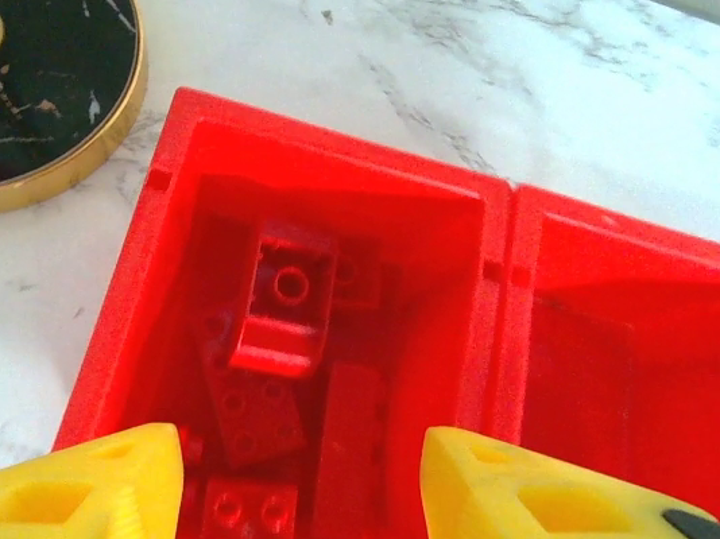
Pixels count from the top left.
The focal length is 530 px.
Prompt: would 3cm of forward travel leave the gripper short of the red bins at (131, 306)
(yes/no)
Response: Yes

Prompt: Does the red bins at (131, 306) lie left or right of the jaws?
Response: left

